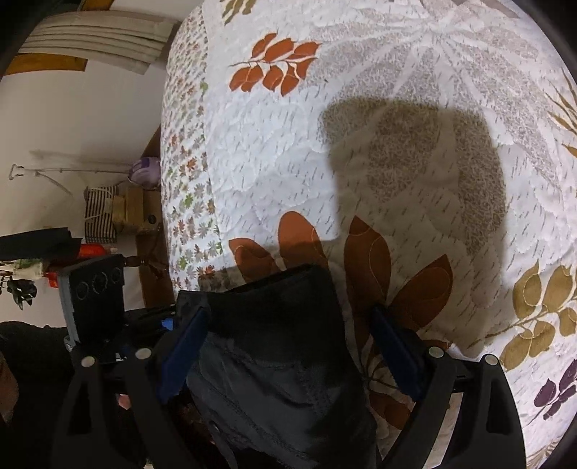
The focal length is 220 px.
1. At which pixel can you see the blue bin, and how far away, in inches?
no blue bin visible
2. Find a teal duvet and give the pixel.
can't see any teal duvet
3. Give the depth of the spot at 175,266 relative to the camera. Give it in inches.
~8.6 in
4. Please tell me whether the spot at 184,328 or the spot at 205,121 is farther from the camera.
the spot at 205,121
